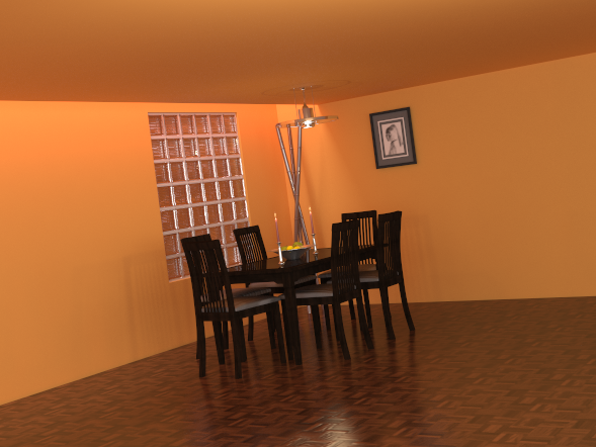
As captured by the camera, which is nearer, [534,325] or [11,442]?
[11,442]

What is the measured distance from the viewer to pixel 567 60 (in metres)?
6.44

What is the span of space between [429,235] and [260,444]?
372 centimetres

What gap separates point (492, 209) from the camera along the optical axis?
6864 millimetres

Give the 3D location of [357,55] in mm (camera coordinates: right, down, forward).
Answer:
(326, -923, 4895)

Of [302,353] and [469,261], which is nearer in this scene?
[302,353]

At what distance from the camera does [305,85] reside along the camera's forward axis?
6.02 m

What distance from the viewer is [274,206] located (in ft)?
25.2

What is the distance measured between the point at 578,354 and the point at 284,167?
3689 mm

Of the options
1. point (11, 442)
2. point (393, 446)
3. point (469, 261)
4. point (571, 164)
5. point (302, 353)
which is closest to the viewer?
point (393, 446)

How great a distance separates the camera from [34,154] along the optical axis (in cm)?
554

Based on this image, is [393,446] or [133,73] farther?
[133,73]

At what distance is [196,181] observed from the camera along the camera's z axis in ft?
22.6

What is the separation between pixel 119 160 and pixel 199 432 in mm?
2640

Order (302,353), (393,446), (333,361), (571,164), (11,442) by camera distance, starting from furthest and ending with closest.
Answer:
(571,164) → (302,353) → (333,361) → (11,442) → (393,446)

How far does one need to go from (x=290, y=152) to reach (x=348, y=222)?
92.0 inches

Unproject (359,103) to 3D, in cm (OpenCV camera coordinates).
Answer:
(51, -99, 738)

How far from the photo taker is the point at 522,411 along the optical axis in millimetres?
3783

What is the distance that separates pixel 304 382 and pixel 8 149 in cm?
228

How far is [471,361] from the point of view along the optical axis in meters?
4.85

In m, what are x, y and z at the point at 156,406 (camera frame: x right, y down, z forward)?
(-0.74, 0.95, 4.69)

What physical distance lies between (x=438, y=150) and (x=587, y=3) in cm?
291

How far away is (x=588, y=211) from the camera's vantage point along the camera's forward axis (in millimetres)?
6479
